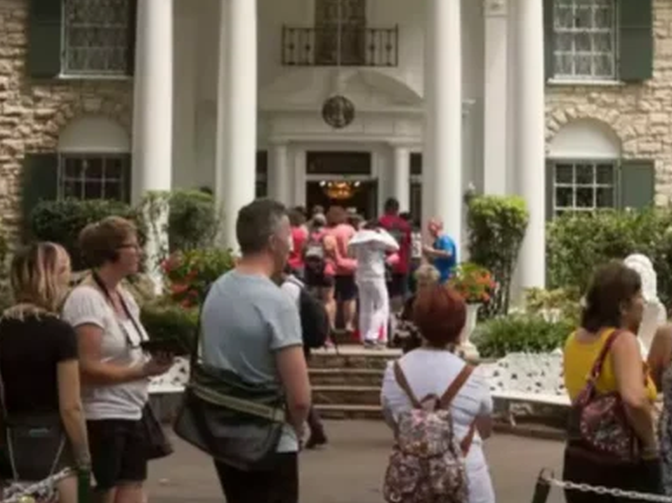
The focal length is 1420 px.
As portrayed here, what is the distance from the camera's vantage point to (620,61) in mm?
22268

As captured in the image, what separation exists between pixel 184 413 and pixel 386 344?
33.9 ft

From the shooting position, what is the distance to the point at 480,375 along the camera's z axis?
5.44 meters

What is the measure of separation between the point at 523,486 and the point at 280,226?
5457 millimetres

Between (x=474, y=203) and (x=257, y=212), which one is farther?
(x=474, y=203)

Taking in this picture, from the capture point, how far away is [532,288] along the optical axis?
18394 mm

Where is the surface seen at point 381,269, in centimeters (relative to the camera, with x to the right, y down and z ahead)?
(50, 20, 1565)

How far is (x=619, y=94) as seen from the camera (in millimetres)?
22411

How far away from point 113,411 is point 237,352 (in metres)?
0.77

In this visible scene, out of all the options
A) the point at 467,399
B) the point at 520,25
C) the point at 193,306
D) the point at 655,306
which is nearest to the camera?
the point at 467,399

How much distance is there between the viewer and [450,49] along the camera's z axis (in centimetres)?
1940

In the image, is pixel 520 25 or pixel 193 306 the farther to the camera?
pixel 520 25

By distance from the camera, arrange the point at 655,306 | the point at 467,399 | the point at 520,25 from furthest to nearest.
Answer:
the point at 520,25
the point at 655,306
the point at 467,399

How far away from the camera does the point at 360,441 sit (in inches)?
493

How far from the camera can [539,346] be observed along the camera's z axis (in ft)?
48.5

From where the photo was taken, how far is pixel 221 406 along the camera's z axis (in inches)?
207

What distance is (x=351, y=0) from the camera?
2231 cm

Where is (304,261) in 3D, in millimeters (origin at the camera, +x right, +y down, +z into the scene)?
(-354, 106, 16206)

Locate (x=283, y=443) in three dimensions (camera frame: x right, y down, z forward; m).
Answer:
(-0.19, 0.71, 5.28)

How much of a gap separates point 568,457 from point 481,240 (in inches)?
515

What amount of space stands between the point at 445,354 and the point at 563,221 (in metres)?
15.0

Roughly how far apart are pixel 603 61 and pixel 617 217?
397 cm

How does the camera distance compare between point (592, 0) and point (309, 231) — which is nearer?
point (309, 231)
